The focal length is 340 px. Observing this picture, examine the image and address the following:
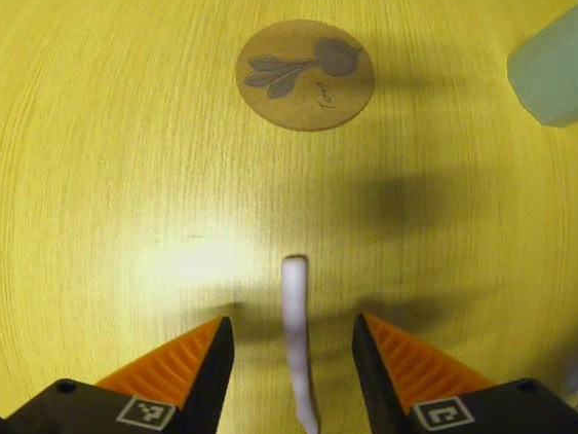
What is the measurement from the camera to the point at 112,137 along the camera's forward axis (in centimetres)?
15.8

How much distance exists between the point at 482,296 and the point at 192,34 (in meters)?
0.25

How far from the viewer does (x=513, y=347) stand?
0.550 ft

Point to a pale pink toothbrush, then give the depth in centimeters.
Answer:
[295, 329], 15.7 centimeters

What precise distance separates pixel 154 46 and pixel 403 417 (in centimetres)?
23.3

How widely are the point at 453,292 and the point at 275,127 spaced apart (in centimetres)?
14.3

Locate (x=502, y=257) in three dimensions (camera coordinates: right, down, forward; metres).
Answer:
(0.130, 0.031, 0.170)

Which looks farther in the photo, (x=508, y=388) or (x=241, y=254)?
(x=241, y=254)

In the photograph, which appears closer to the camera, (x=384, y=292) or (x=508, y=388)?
(x=508, y=388)

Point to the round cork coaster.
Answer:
(306, 75)

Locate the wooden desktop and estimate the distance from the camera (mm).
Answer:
(68, 153), 156 mm

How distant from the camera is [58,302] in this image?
0.15 meters

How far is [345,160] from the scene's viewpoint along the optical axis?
16.7 centimetres

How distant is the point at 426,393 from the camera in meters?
0.08

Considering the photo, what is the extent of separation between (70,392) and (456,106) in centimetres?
24.3

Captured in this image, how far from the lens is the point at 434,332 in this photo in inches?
6.48

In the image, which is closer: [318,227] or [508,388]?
[508,388]

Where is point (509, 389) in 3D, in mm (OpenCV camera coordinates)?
(66, 61, 70)

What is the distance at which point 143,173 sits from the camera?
15.9 centimetres

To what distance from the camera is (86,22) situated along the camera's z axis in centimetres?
16.1
